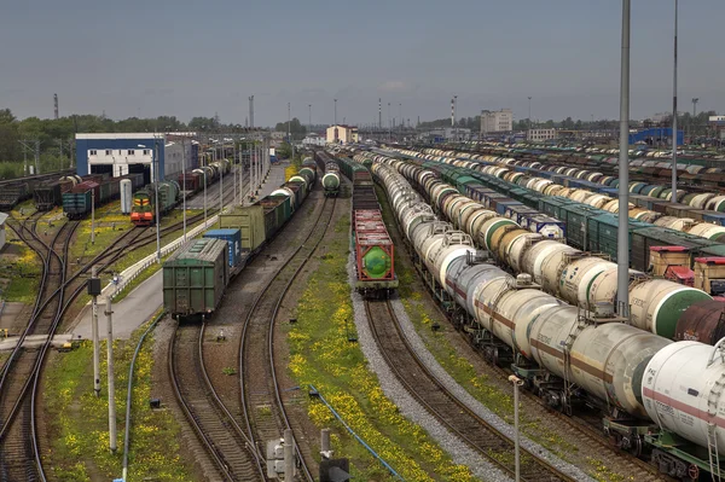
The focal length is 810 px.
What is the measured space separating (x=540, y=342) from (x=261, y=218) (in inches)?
1400

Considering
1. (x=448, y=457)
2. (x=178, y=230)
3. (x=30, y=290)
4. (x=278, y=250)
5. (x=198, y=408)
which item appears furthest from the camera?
(x=178, y=230)

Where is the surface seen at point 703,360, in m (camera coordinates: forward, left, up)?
(18.16, -7.65, -2.68)

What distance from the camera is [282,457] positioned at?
13.8m

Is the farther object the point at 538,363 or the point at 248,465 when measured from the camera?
the point at 538,363

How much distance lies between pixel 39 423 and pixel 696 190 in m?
64.8

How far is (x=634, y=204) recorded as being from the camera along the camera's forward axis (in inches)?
2275

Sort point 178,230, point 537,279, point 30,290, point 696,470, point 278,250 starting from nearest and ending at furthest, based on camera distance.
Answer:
point 696,470 → point 537,279 → point 30,290 → point 278,250 → point 178,230

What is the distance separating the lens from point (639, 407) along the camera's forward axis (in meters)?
20.3

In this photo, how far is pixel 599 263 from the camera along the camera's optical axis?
3162 cm

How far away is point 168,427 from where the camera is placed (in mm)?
25656

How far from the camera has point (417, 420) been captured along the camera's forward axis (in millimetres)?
25828

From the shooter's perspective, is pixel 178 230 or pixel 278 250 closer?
pixel 278 250

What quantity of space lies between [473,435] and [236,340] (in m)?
15.1

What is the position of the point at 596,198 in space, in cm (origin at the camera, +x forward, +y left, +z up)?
(5872, -1694, 306)

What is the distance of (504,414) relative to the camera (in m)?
26.2

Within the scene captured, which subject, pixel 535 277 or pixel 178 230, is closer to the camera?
pixel 535 277

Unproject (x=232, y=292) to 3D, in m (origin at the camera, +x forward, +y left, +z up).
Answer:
(46.25, 7.41, -2.97)

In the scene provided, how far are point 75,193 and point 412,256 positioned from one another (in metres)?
41.0

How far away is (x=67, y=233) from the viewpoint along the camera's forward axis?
71812 mm

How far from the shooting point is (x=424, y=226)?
4781 centimetres

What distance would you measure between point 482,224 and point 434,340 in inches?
583

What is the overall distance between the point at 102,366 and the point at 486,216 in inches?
1031
